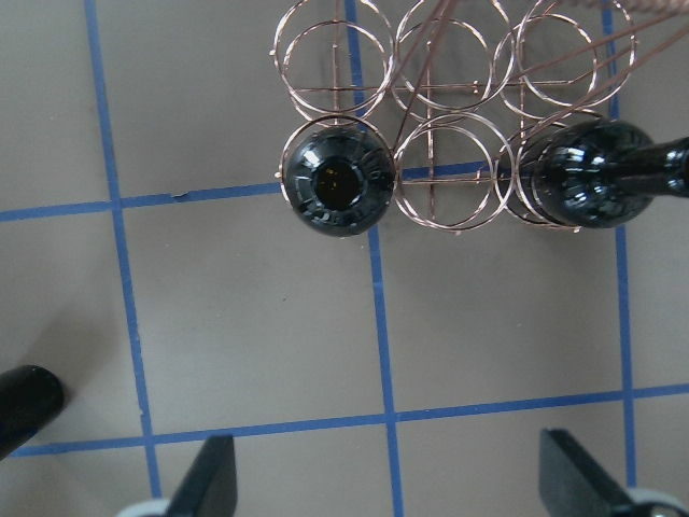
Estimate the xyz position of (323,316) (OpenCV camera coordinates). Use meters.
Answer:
(-0.027, 0.060, 0.488)

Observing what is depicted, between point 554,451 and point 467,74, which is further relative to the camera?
point 467,74

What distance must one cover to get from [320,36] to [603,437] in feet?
1.580

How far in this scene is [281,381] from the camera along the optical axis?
1.624 ft

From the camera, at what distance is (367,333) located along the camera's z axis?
1.607 feet

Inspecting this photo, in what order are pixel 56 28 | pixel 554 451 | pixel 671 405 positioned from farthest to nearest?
pixel 671 405 → pixel 56 28 → pixel 554 451

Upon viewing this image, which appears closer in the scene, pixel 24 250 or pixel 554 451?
pixel 554 451

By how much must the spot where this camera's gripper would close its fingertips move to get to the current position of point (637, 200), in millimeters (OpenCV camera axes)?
(159, -92, 134)

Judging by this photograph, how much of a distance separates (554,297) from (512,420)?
0.426 ft

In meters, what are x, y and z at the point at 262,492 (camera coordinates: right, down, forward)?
(-0.091, 0.242, 0.506)

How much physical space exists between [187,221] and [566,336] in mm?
387

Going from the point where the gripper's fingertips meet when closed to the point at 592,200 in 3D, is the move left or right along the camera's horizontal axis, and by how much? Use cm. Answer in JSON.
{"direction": "right", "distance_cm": 13.7}

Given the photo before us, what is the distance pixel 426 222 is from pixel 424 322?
9.9cm

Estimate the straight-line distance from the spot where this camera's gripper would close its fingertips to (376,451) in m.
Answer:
0.369

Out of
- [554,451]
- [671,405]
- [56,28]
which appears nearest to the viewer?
[554,451]

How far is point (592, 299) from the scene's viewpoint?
48.5 cm

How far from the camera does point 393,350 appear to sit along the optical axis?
0.491 metres

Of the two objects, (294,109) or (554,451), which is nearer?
(554,451)

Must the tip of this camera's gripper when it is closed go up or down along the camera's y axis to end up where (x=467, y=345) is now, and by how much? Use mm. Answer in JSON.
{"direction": "down", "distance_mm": 29}

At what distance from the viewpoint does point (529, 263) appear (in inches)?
19.00

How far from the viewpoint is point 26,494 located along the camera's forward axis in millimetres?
508

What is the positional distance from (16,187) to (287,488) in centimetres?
39.9

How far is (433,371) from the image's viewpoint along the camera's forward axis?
49.3 centimetres

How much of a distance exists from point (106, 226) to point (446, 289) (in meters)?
0.336

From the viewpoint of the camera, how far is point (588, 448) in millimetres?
500

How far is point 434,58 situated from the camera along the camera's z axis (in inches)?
18.31

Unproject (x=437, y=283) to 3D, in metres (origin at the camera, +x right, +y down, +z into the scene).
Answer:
(0.084, 0.028, 0.485)
